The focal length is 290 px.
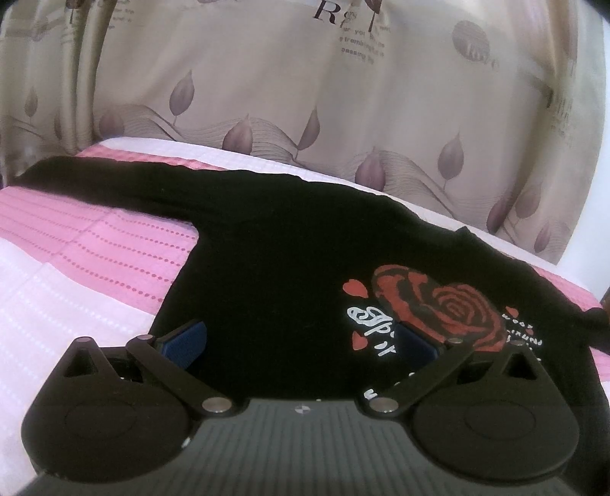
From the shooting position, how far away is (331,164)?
47.2 cm

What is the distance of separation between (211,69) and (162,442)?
1.751 feet

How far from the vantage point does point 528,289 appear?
29.3 centimetres

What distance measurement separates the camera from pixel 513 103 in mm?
346

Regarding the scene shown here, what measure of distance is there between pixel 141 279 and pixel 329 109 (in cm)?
37.6

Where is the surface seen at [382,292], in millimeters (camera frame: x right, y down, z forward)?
(71, 33, 235)

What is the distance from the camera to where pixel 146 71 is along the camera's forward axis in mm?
392

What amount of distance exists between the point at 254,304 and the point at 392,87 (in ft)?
1.35

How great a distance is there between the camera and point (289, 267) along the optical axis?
0.767 ft

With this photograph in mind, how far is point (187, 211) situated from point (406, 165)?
0.38 m

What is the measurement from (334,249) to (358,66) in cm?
30.3

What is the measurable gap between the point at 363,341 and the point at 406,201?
0.36 metres

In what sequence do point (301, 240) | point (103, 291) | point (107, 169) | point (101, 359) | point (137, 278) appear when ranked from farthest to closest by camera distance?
point (107, 169), point (301, 240), point (137, 278), point (103, 291), point (101, 359)

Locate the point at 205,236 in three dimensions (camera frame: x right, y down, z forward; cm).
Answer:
(-8.6, -1.5, 24.6)

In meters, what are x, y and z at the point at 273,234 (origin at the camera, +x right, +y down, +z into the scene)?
(-0.025, -0.018, 0.268)

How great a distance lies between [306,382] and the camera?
0.487 ft

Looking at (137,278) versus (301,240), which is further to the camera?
(301,240)

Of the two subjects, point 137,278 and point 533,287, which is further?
point 533,287

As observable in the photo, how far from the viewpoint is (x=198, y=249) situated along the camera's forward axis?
0.23 m

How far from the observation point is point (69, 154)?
43.2cm

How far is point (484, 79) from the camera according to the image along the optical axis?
0.34 m

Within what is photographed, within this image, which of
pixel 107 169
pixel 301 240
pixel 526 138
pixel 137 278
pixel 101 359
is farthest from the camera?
pixel 526 138

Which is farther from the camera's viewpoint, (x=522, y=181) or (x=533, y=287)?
(x=522, y=181)
